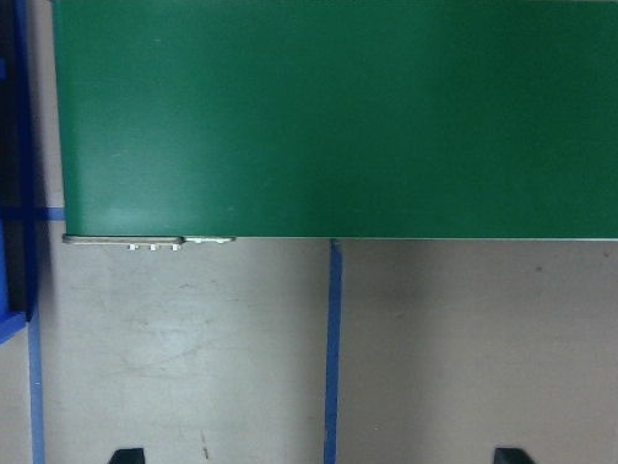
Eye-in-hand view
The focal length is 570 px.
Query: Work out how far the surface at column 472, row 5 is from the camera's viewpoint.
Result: 0.368 meters
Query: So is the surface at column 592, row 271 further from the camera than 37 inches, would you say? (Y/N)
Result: N
